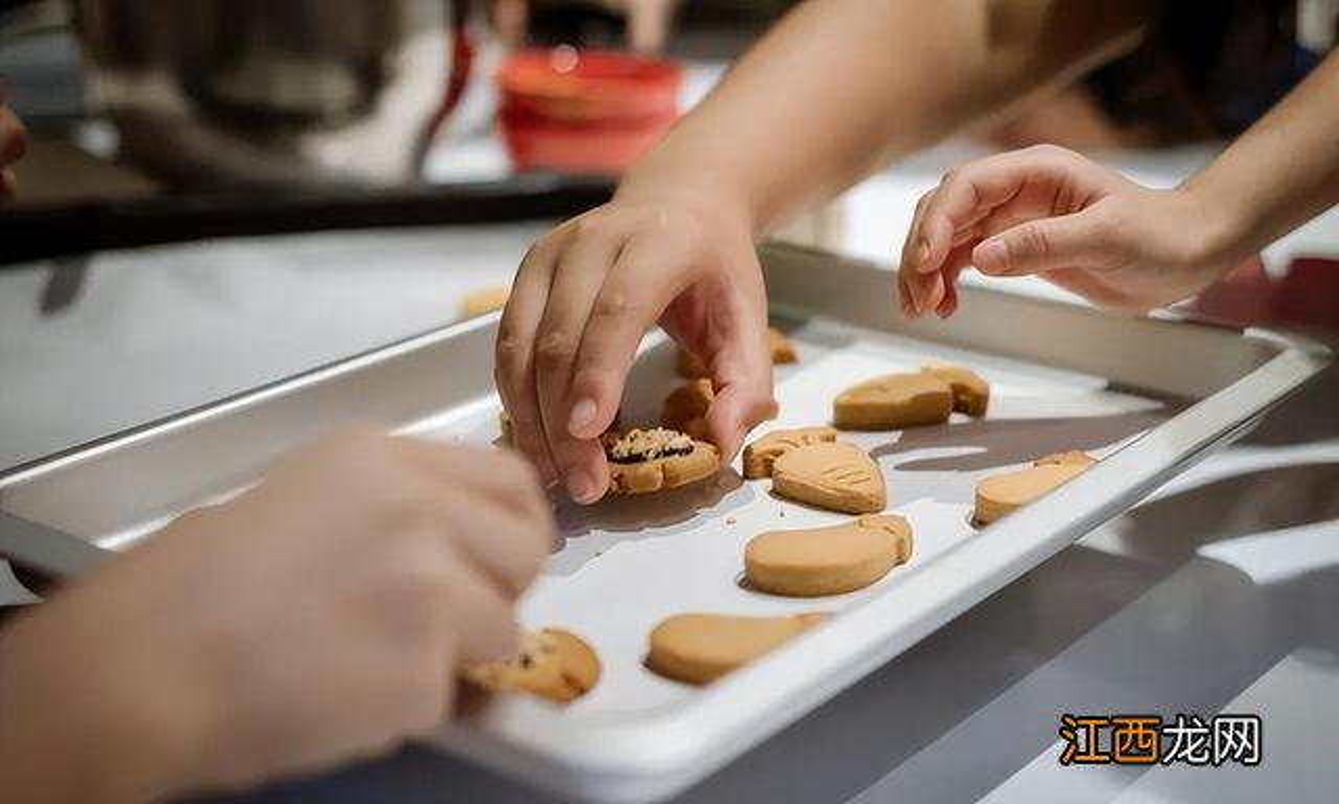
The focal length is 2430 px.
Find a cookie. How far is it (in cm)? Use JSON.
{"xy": [718, 643], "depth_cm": 88.5}
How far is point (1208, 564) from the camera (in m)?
1.047
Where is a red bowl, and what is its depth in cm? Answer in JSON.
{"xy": [584, 107], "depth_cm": 162.9}
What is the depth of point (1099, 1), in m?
1.381
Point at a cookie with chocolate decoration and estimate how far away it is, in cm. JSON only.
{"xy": [542, 668], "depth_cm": 86.1}
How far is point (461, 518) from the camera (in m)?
0.794
